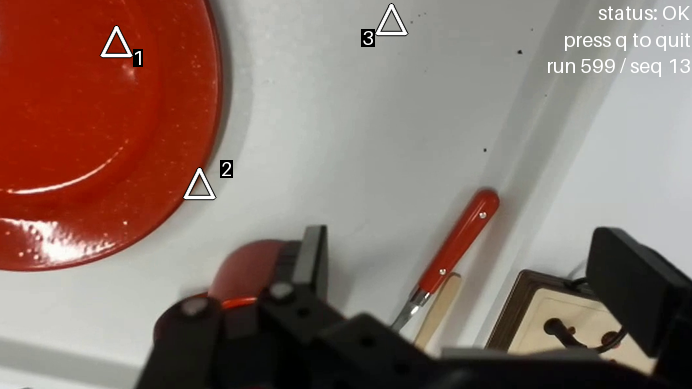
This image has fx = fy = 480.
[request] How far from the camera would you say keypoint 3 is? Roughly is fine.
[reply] about 29 cm
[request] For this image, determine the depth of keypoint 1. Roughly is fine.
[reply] about 28 cm
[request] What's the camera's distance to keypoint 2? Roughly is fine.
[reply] about 32 cm
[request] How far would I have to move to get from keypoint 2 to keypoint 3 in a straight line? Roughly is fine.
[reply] about 16 cm
